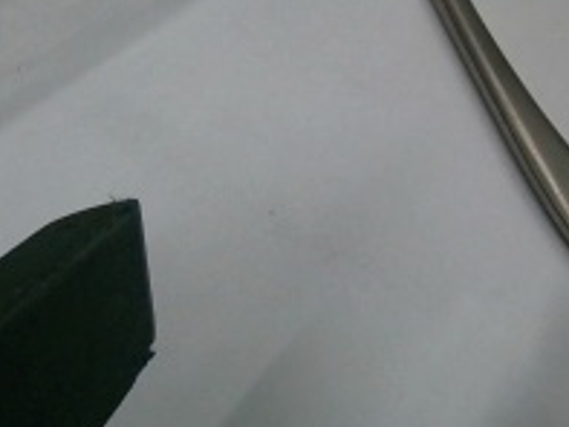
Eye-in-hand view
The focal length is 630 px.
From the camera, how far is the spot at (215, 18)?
19.4 cm
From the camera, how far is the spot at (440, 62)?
18.3 cm
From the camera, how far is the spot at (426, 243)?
14.5 cm
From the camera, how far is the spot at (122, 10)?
19.5 cm
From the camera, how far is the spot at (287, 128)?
16.7 cm
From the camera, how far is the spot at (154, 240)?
14.8 cm
